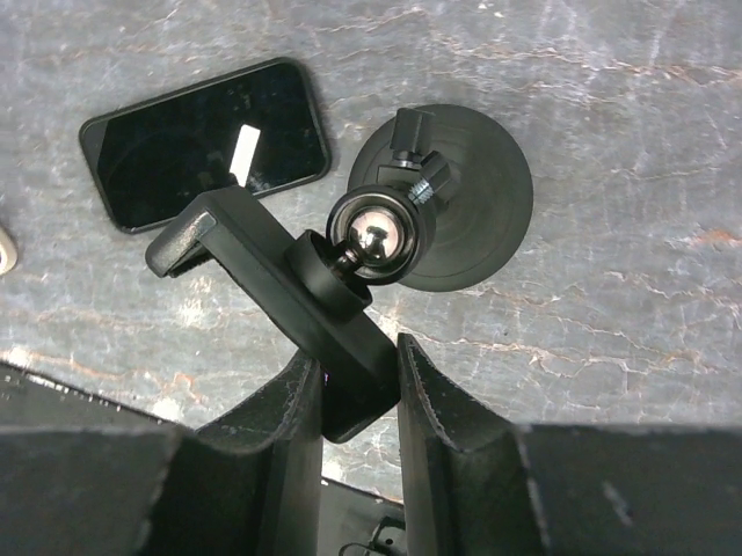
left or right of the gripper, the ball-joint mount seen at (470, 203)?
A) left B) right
B
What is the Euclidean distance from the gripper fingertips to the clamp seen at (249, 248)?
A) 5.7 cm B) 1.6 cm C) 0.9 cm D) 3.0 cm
A
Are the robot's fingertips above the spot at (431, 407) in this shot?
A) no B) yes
B
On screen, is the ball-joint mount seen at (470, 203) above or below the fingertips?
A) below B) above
B
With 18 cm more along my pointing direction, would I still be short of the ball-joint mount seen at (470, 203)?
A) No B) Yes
A
